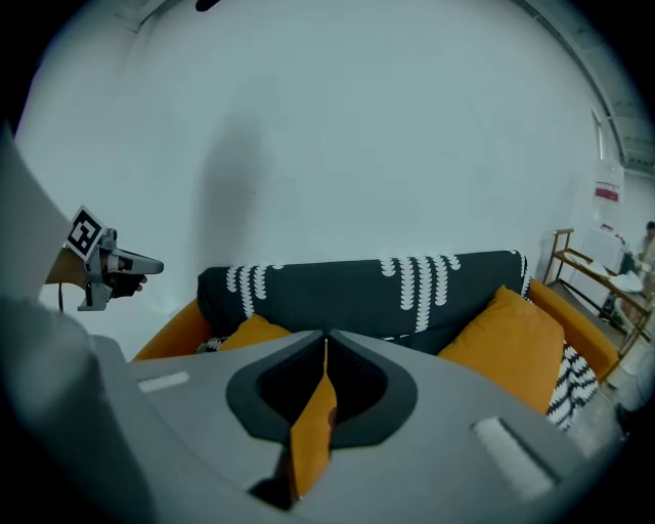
- How far into the scene is the white wall at pixel <231, 154>, counting from the camera?
A. 43.0 centimetres B. 70.3 centimetres
- A
- Determine whether the spot at <250, 131> is positioned at a distance of less than 70 centimetres from the camera.
A. Yes B. No
- A
- Give the 3D distance separating the spot at <250, 131> and the white wall at pixel <231, 154>.
A. 20.6 centimetres B. 10.2 centimetres
- B
